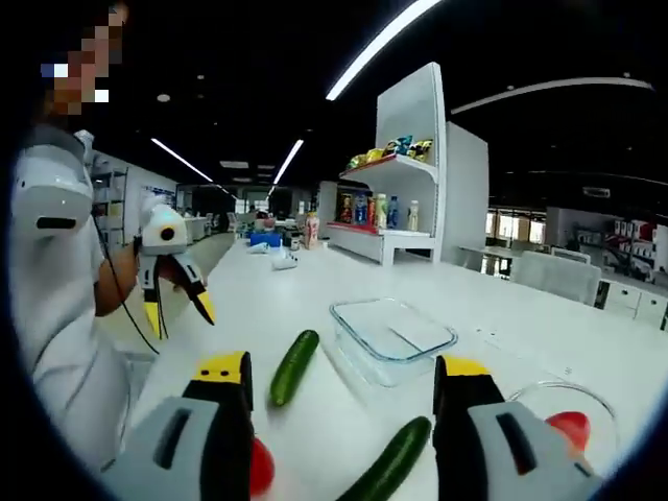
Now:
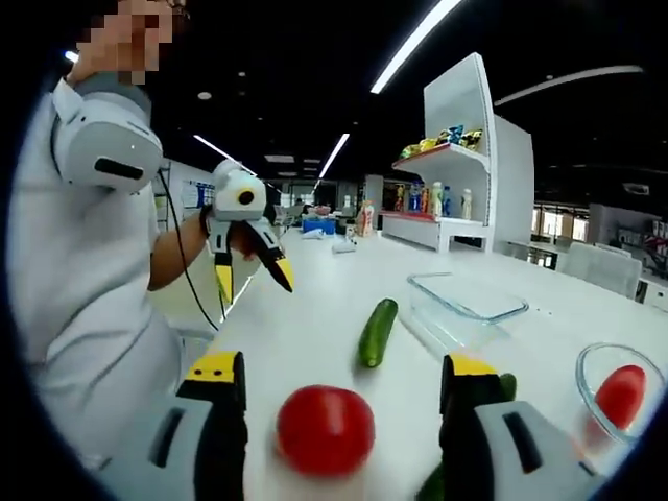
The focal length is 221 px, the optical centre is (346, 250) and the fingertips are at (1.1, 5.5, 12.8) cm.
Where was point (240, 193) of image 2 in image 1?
[162, 230]
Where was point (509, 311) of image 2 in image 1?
[433, 347]
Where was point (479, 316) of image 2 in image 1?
[395, 357]
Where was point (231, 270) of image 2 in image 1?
[158, 306]
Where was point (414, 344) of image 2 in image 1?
[333, 379]
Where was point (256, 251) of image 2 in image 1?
[181, 284]
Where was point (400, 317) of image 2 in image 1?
[323, 347]
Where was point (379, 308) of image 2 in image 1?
[298, 341]
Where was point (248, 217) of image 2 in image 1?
[173, 251]
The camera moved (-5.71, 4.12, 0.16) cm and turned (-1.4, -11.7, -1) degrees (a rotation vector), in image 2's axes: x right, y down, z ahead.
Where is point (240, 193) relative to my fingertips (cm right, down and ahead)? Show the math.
Same point in image 1: (162, 230)
Lens distortion: significant, but it mostly cancels in the depth
Without the rotation = (162, 230) rotated by (1.4, 11.7, 1) degrees = (228, 225)
Disparity in y = 225 - 193 = 32 px
Pixels from centre = 225 - 250 = -25 px
Depth = (focal length * move down - pixels from centre * move ahead) / disparity = (221 * 4.12 - (-25) * 0.16) / 32 = (910.52 - (-4)) / 32 = 914.52 / 32 = 28.6 cm
Right of the camera ~ -15.4 cm
Down from the camera ~ -8.3 cm
From the fingertips = (right, down, depth) - fingertips = (-15.4, -8.3, 28.6) - (1.1, 5.5, 12.8) = (-16.5, -13.8, 15.8) cm
Between the fingers? no
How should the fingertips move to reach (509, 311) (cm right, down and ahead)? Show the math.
Same point in image 1: (433, 347)
Lens distortion: significant, but it mostly cancels in the depth
Without the rotation = (433, 347) rotated by (1.4, 11.7, 1) degrees = (487, 353)
Disparity in y = 353 - 311 = 42 px
Pixels from centre = 353 - 250 = 103 px
Depth = (focal length * move down - pixels from centre * move ahead) / disparity = (221 * 4.12 - 103 * 0.16) / 42 = (910.52 - 16.48) / 42 = 894.04 / 42 = 21.3 cm
Right of the camera ~ 20.4 cm
Down from the camera ~ 7.6 cm
From the fingertips = (right, down, depth) - fingertips = (20.4, 7.6, 21.3) - (1.1, 5.5, 12.8) = (19.3, 2.1, 8.5) cm
Between the fingers? no
